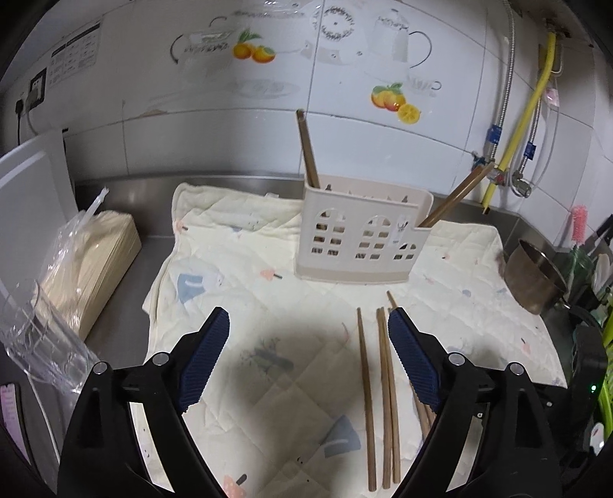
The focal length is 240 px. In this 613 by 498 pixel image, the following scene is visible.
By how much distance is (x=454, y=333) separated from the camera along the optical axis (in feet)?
0.946

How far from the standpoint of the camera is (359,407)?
0.661ft

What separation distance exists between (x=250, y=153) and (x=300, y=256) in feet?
0.621

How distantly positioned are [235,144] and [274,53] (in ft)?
0.534

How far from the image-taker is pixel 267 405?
0.635 feet

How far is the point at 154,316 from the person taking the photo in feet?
0.778

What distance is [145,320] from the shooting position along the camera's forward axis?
24.9cm

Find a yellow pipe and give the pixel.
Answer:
[520, 125]

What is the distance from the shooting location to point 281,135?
0.348 m

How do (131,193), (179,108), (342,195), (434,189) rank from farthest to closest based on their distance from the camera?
1. (434,189)
2. (131,193)
3. (179,108)
4. (342,195)

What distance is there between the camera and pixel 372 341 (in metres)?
0.274

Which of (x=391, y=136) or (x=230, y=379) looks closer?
(x=230, y=379)

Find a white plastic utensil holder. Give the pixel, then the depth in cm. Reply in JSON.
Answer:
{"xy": [360, 234], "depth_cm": 30.1}

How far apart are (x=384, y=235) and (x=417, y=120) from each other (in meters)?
0.234

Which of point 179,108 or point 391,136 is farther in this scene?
point 391,136

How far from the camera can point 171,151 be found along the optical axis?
13.04 inches

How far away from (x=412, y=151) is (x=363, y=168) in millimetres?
104

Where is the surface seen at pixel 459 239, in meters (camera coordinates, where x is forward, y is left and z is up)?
(0.463, -0.345, 0.018)

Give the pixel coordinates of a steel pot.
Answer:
[536,276]

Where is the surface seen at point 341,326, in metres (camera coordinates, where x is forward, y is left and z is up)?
(0.289, -0.042, -0.102)

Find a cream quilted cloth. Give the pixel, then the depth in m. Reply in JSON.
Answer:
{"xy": [268, 326], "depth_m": 0.274}
